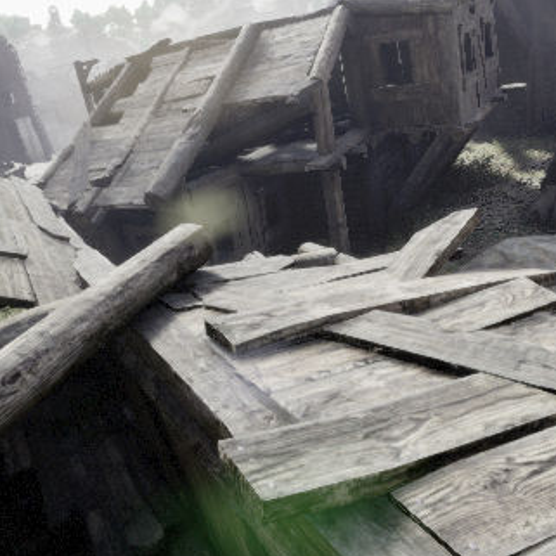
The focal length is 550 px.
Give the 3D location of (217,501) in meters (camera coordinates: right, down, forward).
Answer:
(-0.54, 1.94, 4.75)

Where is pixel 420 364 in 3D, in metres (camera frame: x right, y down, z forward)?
(0.88, 0.55, 3.62)

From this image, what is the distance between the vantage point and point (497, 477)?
8.32 feet

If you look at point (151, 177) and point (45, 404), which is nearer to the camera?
point (45, 404)

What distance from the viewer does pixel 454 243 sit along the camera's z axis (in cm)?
554

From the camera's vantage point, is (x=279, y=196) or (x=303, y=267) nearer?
(x=303, y=267)

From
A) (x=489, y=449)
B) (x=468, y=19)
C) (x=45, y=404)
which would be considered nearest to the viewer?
(x=489, y=449)

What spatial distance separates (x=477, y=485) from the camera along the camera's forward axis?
2474 mm

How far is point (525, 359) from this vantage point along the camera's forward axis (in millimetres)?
3481

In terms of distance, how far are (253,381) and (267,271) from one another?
2258 mm

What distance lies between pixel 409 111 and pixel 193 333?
37.1 feet

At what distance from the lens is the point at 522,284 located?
4.87 meters

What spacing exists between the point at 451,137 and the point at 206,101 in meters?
5.79

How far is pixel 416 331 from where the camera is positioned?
3.87 meters

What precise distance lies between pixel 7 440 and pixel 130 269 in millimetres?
5686

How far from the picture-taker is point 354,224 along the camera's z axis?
15.6 metres

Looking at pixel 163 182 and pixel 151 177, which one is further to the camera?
pixel 151 177

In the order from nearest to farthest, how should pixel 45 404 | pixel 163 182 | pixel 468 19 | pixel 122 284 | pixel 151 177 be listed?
1. pixel 122 284
2. pixel 45 404
3. pixel 163 182
4. pixel 151 177
5. pixel 468 19

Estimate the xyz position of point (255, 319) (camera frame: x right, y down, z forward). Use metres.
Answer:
(-0.18, 0.31, 4.07)

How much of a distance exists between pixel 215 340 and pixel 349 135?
10847mm

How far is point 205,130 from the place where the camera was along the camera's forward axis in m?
12.5

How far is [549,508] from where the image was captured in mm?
2378

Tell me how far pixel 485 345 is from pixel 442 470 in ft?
4.23
